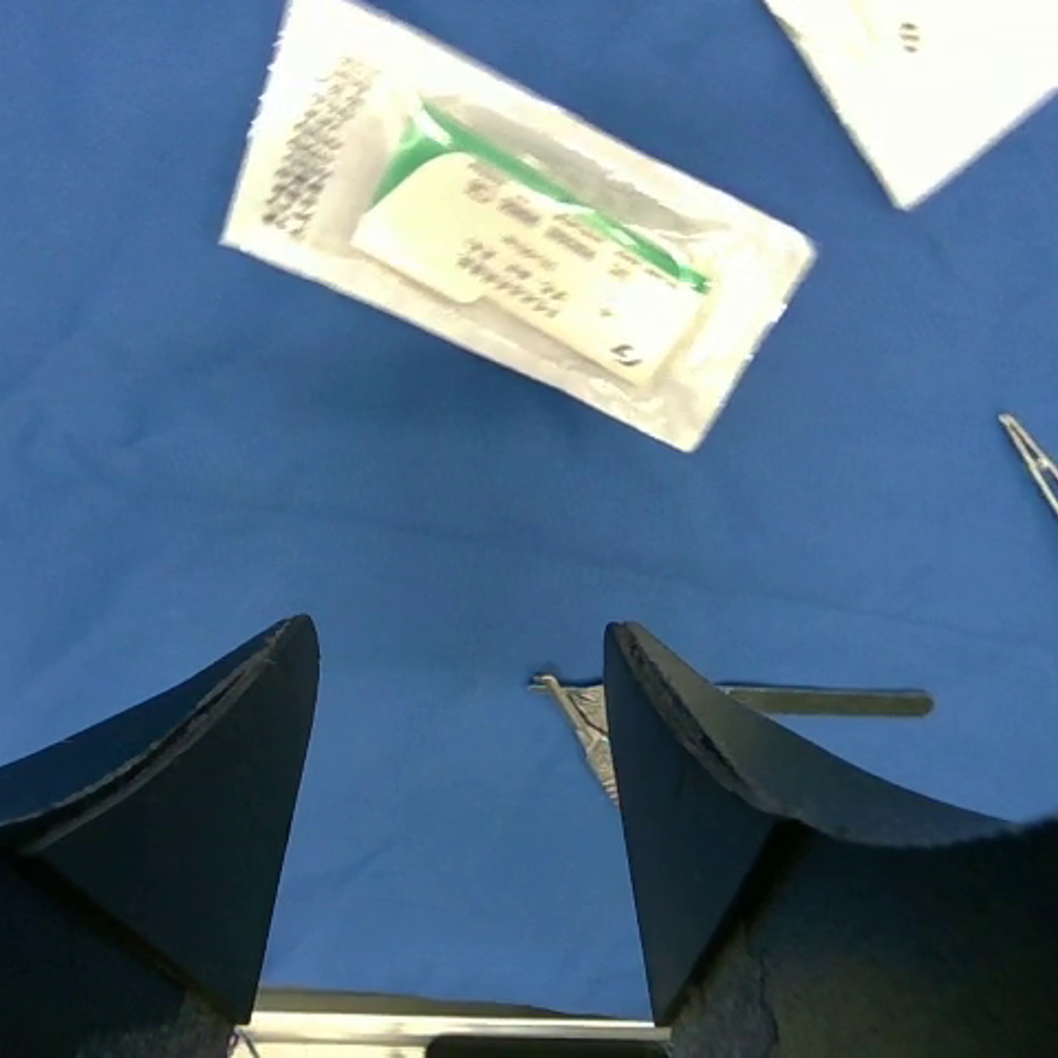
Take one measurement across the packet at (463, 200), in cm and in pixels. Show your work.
True size ≈ 12.9 cm
Edges: (261, 110), (762, 335)
Apparent size = √((762 − 261)² + (335 − 110)²) = 549 px
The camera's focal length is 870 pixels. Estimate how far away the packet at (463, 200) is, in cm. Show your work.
Distance = focal length × true size ÷ apparent size = 870 × 12.9 ÷ 549 = 20.4 cm
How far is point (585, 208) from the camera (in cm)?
20.2
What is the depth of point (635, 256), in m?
0.206
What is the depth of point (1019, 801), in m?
0.282
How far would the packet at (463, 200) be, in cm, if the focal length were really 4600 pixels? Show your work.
Distance = focal length × true size ÷ apparent size = 4600 × 12.9 ÷ 549 = 108.1 cm
